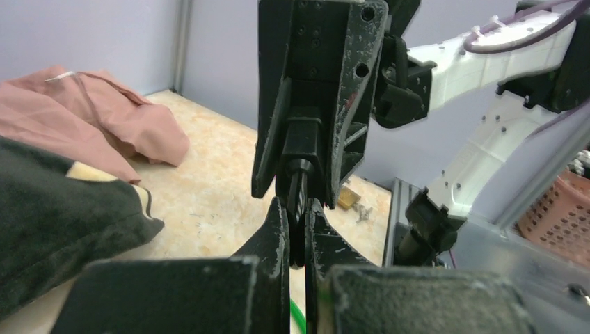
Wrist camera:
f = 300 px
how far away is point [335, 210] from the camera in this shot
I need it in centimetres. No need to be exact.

The depth is 65 cm.

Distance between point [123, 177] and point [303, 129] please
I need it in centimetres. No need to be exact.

It comes to 39 cm.

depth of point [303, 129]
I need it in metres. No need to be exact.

The camera is 0.16 m from point [303, 129].

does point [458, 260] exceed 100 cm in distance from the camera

No.

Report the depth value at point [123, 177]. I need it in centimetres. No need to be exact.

It's 44 cm away.

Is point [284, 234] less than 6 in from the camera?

Yes.

